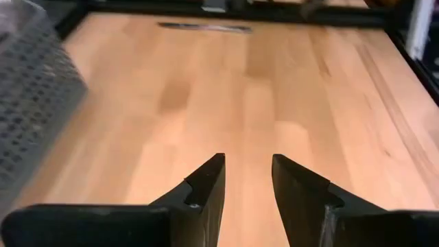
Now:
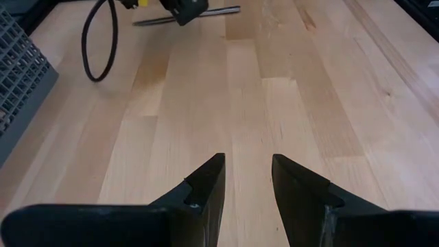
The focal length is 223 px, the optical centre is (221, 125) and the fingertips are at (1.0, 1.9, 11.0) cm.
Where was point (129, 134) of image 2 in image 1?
[150, 159]
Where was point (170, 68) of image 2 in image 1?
[191, 99]
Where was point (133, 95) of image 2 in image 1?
[155, 120]
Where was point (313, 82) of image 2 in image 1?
[322, 133]
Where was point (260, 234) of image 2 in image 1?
out of view
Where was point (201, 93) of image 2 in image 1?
[218, 128]
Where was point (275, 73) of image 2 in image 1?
[288, 116]
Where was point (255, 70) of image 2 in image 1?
[270, 111]
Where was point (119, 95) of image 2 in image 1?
[142, 118]
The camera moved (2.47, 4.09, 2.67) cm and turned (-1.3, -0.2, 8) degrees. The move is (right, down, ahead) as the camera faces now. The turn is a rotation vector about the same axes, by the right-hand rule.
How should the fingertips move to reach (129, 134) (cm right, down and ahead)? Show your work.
Match in image 1: (150, 159)
Lens distortion: small
Without the rotation = (150, 159) rotated by (1.3, 0.2, -8) degrees = (156, 163)
Parallax in y = 163 − 134 = 29 px
Pixels from centre = 163 − 125 = 38 px
Depth = (focal length × move down − pixels from centre × move ahead) ÷ parallax = (223 × 4.09 − 38 × 2.67) ÷ 29 = (912.07 − 101.46) ÷ 29 = 810.61 ÷ 29 = 28.0 cm
Right of the camera = (x − centre x) × depth ÷ focal length = (129 − 221) × 28.0 ÷ 223 = -11.6 cm
Down from the camera = (y − centre y) × depth ÷ focal length = (134 − 125) × 28.0 ÷ 223 = 1.1 cm
Offset = (right, down, depth) − fingertips = (-11.6, 1.1, 28.0) − (1.0, 1.9, 11.0) = (-12.6, -0.8, 17.0) cm
Between the fingers? no
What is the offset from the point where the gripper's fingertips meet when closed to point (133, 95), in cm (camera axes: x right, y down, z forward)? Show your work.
Match in image 1: (155, 120)
Lens distortion: small
Without the rotation = (155, 120) rotated by (1.3, 0.2, -8) degrees = (155, 124)
Parallax in y = 124 − 95 = 29 px
Pixels from centre = 124 − 125 = -1 px
Depth = (focal length × move down − pixels from centre × move ahead) ÷ parallax = (223 × 4.09 − (-1) × 2.67) ÷ 29 = (912.07 − (-2.67)) ÷ 29 = 914.74 ÷ 29 = 31.5 cm
Right of the camera ≈ -12.6 cm
Down from the camera ≈ -4.4 cm
Offset = (right, down, depth) − fingertips = (-12.6, -4.4, 31.5) − (1.0, 1.9, 11.0) = (-13.6, -6.3, 20.5) cm
Between the fingers? no
